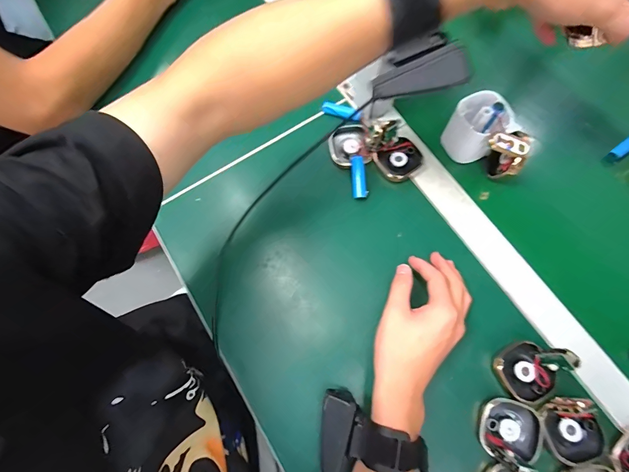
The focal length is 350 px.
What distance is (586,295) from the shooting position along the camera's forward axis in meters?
0.729

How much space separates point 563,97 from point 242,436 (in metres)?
0.950

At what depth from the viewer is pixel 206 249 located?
1.442 ft

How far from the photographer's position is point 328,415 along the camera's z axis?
12.46 inches

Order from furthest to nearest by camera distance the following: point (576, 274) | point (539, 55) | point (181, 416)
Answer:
1. point (576, 274)
2. point (539, 55)
3. point (181, 416)

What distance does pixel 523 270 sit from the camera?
400 mm

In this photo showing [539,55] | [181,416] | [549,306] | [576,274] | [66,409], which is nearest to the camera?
[66,409]

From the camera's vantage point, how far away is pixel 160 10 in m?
0.507

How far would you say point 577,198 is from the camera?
793 millimetres

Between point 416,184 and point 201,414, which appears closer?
point 201,414

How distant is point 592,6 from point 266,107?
0.229 m

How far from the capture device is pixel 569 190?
0.807 m

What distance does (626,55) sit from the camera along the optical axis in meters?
0.699

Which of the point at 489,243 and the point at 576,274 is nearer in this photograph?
the point at 489,243

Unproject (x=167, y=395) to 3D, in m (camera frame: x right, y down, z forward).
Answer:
(-0.122, 0.133, 0.288)

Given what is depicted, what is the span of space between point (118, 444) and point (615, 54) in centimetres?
102.9

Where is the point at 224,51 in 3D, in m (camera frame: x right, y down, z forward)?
(-0.061, -0.125, 0.235)

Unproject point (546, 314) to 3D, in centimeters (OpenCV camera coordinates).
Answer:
(25.6, 8.7, 38.2)

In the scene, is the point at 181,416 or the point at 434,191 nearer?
the point at 181,416

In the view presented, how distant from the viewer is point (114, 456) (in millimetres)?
247

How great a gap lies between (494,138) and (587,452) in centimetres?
32.0

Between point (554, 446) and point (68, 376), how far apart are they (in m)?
0.419

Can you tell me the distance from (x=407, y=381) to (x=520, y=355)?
5.70 inches
